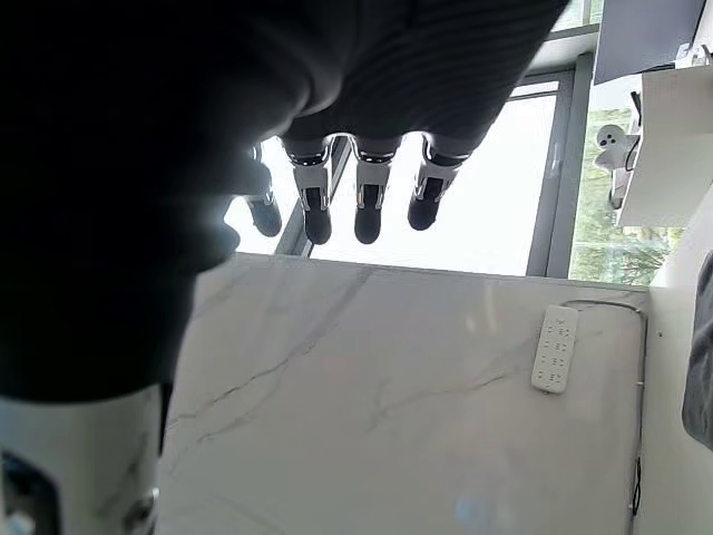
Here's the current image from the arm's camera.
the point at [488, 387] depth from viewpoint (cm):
87.8
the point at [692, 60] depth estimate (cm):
80.9
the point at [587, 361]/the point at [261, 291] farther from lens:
point at [261, 291]
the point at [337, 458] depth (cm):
94.1
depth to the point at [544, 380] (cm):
83.9
